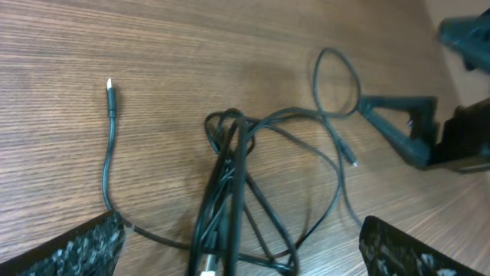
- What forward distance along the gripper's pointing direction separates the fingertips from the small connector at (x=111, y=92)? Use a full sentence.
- The small connector at (x=111, y=92) lies ahead of the gripper tips, along the gripper axis, by 0.104 m.
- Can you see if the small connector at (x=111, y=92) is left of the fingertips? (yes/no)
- yes
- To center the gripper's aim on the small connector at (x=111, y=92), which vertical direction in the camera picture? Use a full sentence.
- To point straight at the small connector at (x=111, y=92), the robot's hand shifts in its camera picture up.
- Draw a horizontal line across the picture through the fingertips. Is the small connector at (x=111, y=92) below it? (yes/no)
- No.
